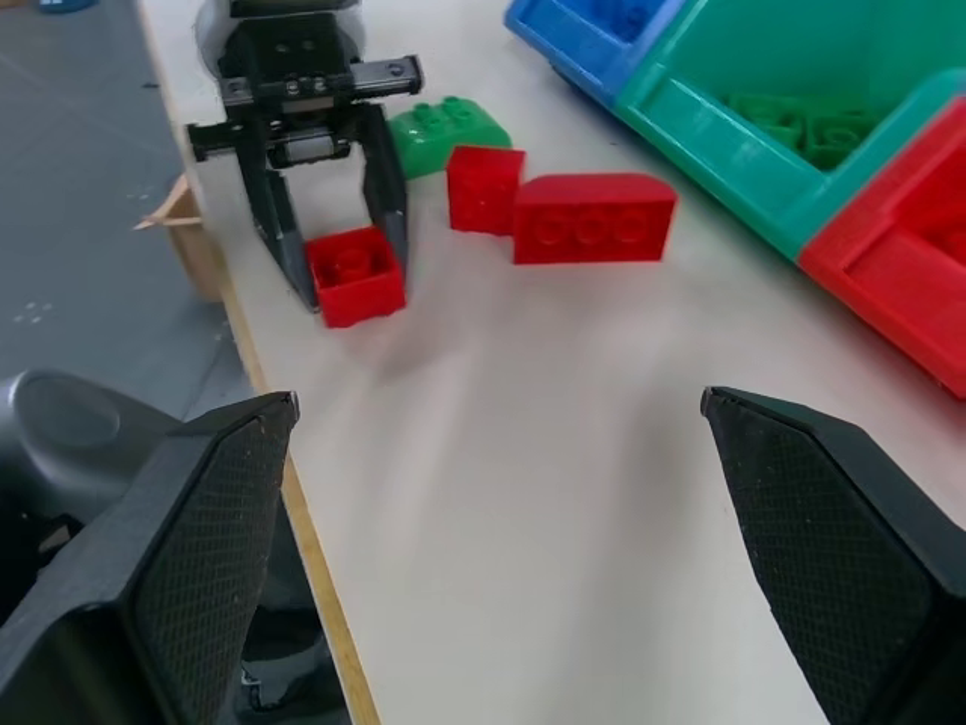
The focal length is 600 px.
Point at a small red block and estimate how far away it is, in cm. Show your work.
Location: (356, 272)
Opposite edges: (346, 233), (368, 318)
Size in pixels = sqrt((368 - 346)^2 + (318 - 233)^2) = 88 px
Real size ≈ 3.3 cm
Depth = focal length * real size / size in pixels = 600 * 3.3 / 88 = 22.5 cm
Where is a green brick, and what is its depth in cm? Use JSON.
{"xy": [427, 132], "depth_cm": 28.4}
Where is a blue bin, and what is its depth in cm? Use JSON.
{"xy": [595, 41], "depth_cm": 28.7}
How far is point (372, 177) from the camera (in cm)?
23.8
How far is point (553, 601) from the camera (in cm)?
15.9
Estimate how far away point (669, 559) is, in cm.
16.5
